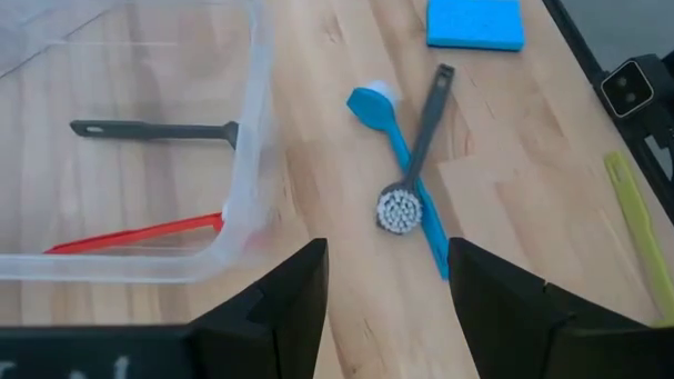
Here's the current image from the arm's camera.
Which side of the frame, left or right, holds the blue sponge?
right
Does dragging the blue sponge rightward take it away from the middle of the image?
yes
